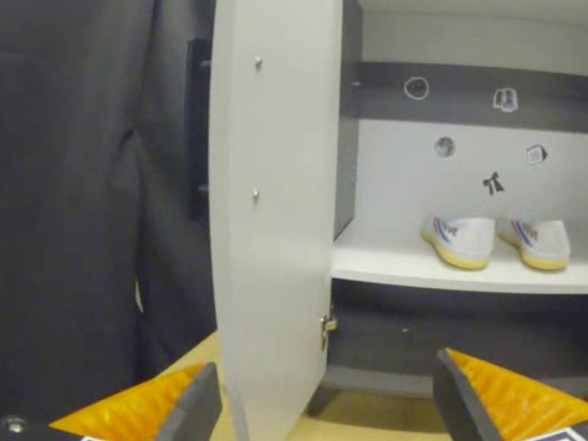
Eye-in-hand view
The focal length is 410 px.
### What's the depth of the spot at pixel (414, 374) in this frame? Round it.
63 cm, roughly.

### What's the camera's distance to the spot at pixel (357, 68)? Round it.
Maybe 68 cm.

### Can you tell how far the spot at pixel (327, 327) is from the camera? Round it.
Roughly 56 cm from the viewpoint.

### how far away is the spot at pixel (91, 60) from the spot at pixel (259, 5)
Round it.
It comes to 90 cm.

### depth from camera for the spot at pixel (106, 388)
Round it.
Around 106 cm.

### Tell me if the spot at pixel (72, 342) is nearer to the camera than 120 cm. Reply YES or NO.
YES.

